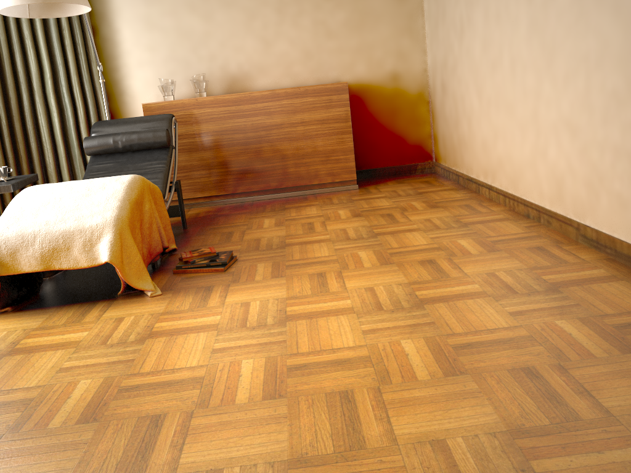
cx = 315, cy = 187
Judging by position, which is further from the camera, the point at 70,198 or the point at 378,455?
the point at 70,198

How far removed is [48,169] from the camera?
4.34 meters

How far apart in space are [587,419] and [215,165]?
142 inches

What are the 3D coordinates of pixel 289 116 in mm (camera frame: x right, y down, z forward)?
(-215, -586, 4461)

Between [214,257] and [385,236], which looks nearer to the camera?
[214,257]

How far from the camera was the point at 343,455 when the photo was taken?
4.12 feet

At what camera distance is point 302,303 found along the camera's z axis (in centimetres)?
220

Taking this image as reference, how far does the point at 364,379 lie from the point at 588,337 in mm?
714

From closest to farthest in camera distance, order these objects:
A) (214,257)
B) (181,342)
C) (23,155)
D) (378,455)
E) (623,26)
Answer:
1. (378,455)
2. (181,342)
3. (623,26)
4. (214,257)
5. (23,155)

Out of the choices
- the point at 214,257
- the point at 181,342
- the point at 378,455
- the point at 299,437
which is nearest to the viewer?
the point at 378,455

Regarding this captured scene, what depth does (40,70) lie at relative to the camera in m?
4.28

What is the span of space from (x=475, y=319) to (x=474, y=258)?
68cm

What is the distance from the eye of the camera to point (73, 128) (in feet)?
14.4

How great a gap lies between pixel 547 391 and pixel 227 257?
5.81 ft

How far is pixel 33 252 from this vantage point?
2392 mm

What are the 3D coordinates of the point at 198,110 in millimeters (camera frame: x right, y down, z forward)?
(-951, -624, 4411)

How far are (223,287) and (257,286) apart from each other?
0.16 meters

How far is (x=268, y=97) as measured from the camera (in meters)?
4.42

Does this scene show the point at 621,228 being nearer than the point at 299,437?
No

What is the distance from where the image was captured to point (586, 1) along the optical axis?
2.32m

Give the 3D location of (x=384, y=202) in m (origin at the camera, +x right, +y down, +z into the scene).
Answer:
(0.50, 0.11, 3.94)

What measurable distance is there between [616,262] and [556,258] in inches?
9.1

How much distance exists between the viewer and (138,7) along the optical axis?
4.67 meters
